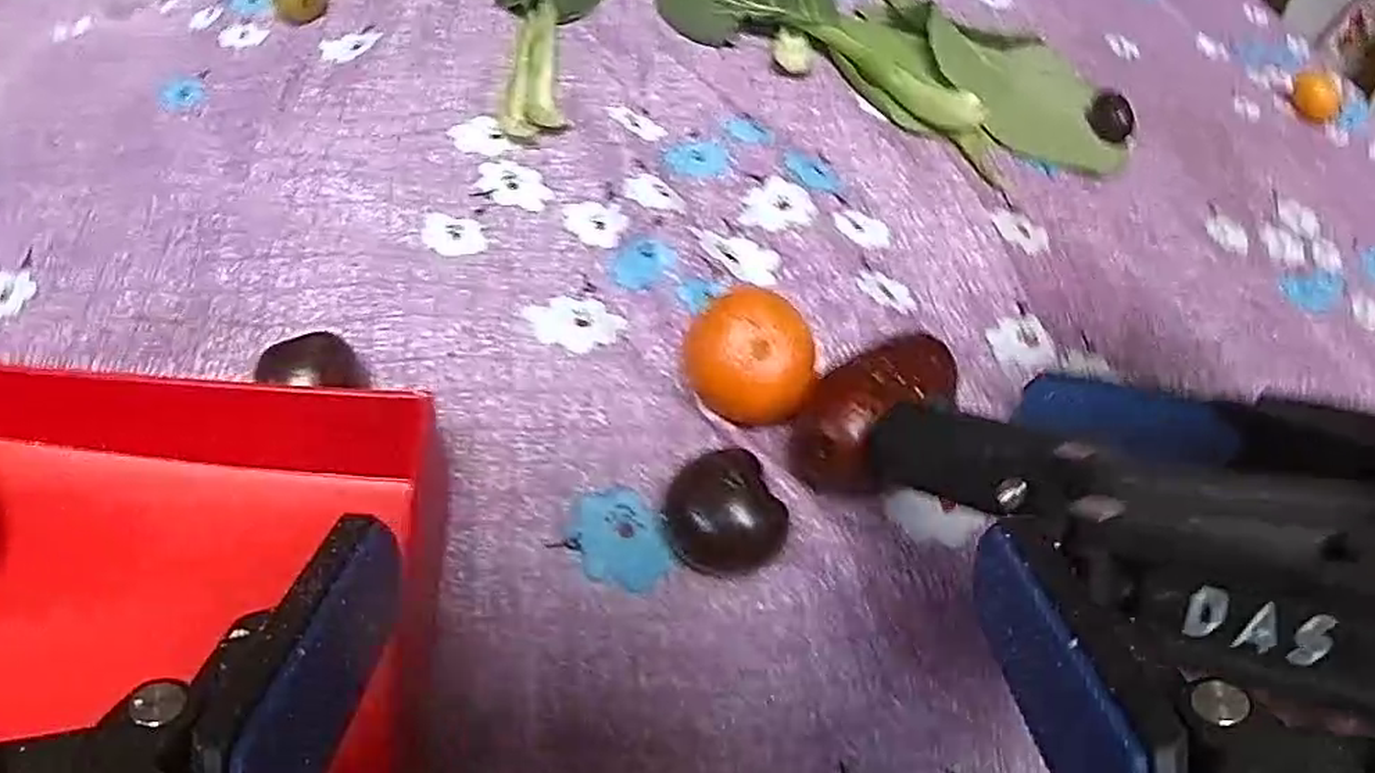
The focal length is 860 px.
**If the photo were rotated 90 degrees clockwise, which would be further right: the plum or the mandarin at [751, 354]?**
the mandarin

**If x were measured leftward from the right edge, which of the red tray at [138, 414] and the image centre would have the higher x, the centre or the object?**
the object

